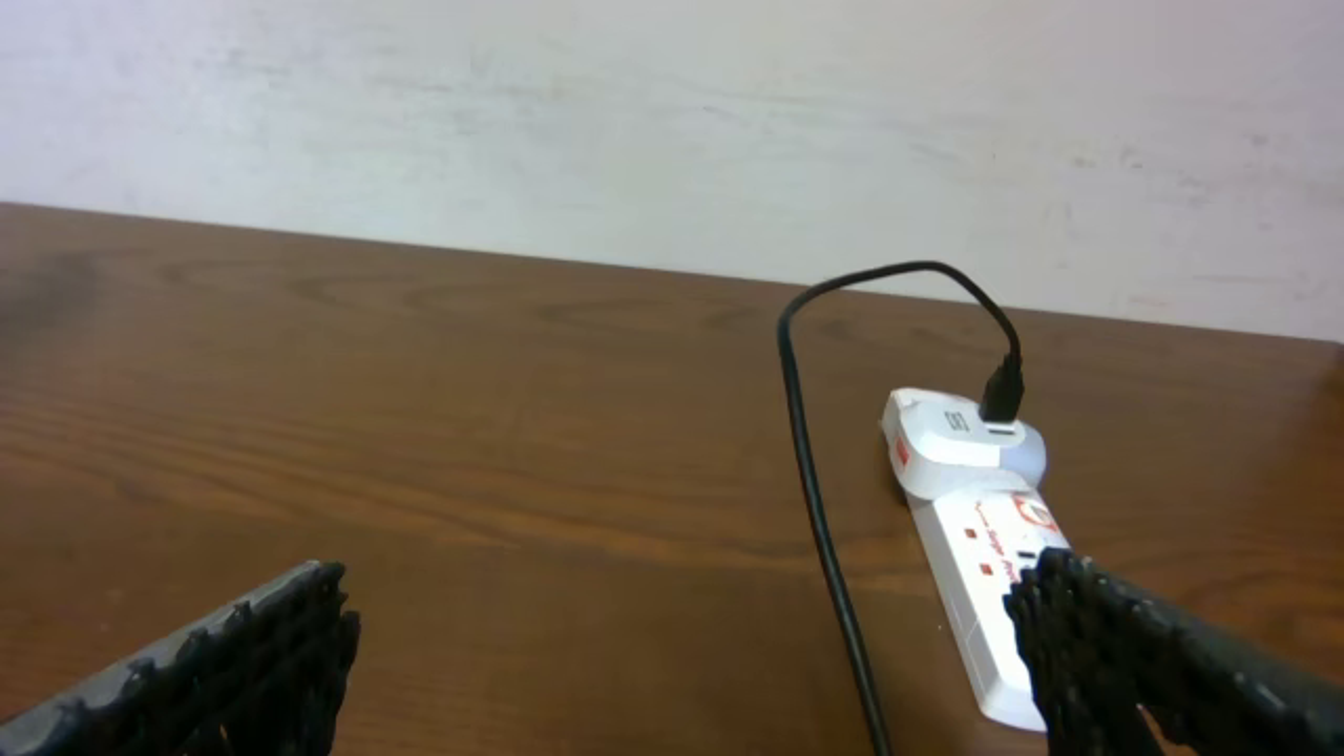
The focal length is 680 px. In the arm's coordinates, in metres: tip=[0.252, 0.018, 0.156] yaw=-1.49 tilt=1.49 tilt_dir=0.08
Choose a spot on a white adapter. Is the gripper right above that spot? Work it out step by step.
White adapter: pixel (956, 429)
Spot straight below the gripper: below the image
Gap right in the image ≈ 0.147 m
Gap up in the image ≈ 0.214 m
Image right, in the arm's axes = (cos(yaw), sin(yaw)) = (cos(-1.49), sin(-1.49)) = (0.081, -0.997)
Image up, in the arm's axes = (-sin(yaw), cos(yaw)) = (0.997, 0.081)
Move = gap right × image right + gap up × image up = 0.147 × (0.081, -0.997) + 0.214 × (0.997, 0.081) = (0.225, -0.129) m
Target = tip + move = (0.252, 0.018) + (0.225, -0.129) = (0.477, -0.111) m
Distance to move = √(0.225² + (-0.129)²) = 0.259 m
Lined up (within 0.02 m)? 0.259 ≥ 0.02, so no
